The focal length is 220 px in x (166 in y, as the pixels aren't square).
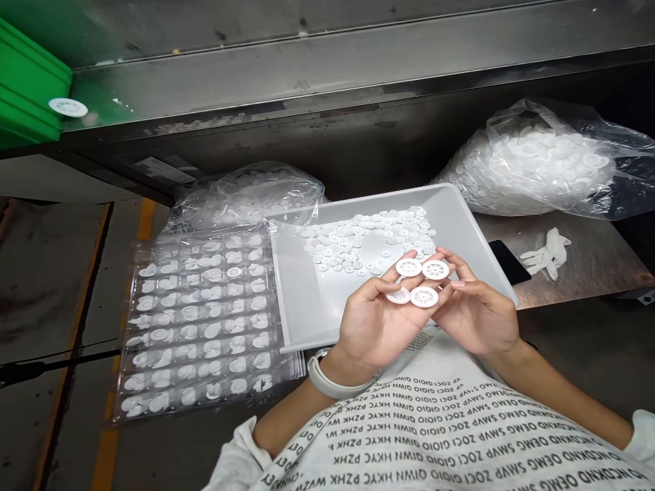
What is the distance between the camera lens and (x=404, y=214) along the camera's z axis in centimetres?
57.1

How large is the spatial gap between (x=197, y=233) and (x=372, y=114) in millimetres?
511

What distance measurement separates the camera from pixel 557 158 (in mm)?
314

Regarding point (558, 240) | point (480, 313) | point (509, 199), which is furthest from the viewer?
point (558, 240)

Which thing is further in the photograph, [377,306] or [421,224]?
[421,224]

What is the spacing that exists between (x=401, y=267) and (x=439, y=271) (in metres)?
0.041

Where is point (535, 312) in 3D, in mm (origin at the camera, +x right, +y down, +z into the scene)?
(1123, 489, 996)

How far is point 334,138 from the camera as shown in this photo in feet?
1.660

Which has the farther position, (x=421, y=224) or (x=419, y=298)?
(x=421, y=224)

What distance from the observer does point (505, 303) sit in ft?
0.549

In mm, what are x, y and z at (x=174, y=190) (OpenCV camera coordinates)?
(-352, -172, 603)

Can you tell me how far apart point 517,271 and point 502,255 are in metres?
0.061

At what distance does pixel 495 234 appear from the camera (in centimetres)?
51.8

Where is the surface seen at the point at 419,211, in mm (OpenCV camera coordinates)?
(252, -125, 566)

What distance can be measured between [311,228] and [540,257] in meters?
0.612

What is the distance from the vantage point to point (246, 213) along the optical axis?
56.4 cm

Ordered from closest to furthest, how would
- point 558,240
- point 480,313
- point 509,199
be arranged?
1. point 480,313
2. point 509,199
3. point 558,240

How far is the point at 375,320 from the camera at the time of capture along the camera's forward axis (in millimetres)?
190

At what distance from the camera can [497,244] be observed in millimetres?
467

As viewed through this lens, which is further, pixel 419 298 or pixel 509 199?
pixel 509 199

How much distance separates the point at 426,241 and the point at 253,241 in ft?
1.416

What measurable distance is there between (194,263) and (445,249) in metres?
0.552

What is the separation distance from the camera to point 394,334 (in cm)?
19.3
